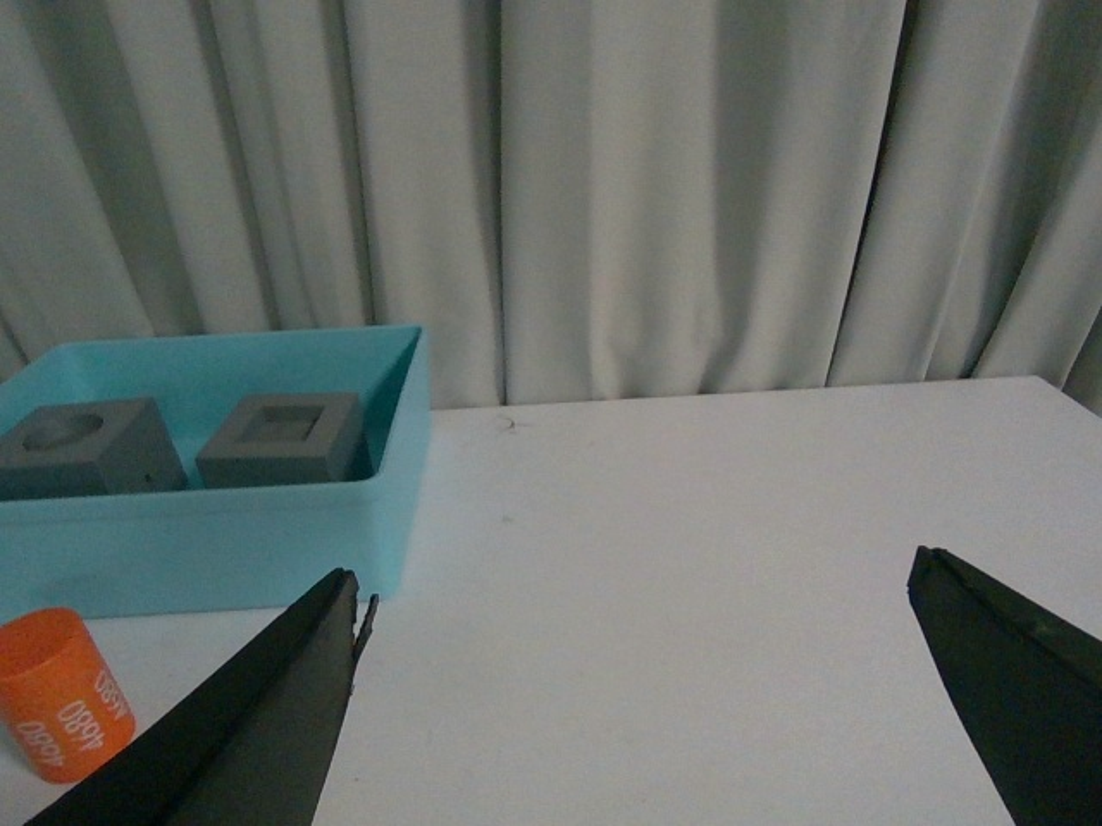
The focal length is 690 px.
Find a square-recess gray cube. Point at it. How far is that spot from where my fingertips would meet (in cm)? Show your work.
Where the fingertips would meet: at (606, 575), depth: about 10.0 cm
Square-recess gray cube: at (281, 437), depth: about 48.7 cm
Forward = object depth - fingertip depth = 48.7 - 10.0 = 38.7 cm
Right of the fingertips: about -20.1 cm
Down from the fingertips: about -1.1 cm
Straight-line distance = sqrt(forward^2 + right^2 + down^2) = sqrt(38.7^2 + (-20.1)^2 + (-1.1)^2) = 43.6 cm
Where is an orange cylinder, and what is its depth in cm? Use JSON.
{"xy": [66, 715], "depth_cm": 33.5}
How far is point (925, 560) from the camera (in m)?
0.100
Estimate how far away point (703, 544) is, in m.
0.504
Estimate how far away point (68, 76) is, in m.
0.514
